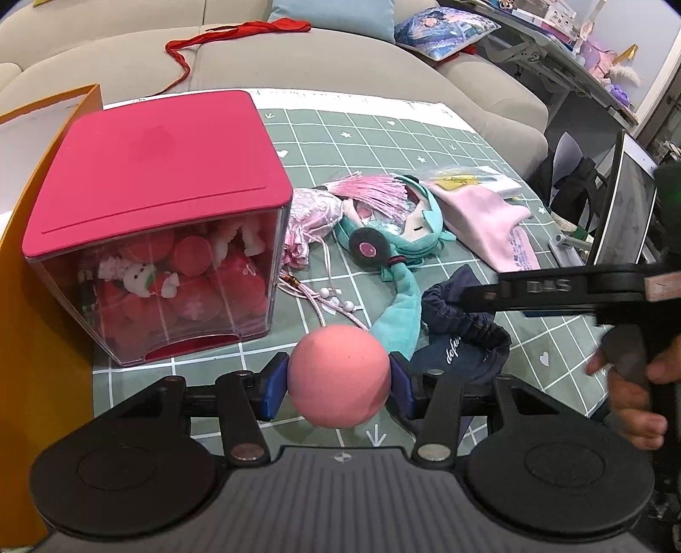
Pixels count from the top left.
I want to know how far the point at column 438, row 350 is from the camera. From the lens, the point at column 438, row 350 is about 22.0 centimetres away.
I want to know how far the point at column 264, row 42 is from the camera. From the lens, the point at column 264, row 42 is about 54.5 centimetres away.
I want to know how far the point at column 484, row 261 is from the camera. From the lens, the point at column 484, row 261 is about 30.2 centimetres away.
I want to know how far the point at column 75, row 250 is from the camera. From the lens, the point at column 75, row 250 is about 8.9 centimetres away.
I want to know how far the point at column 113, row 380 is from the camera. From the lens, the point at column 113, row 380 is about 15.6 centimetres away.
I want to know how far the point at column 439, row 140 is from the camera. From the lens, the point at column 439, row 140 is about 44.5 centimetres away.
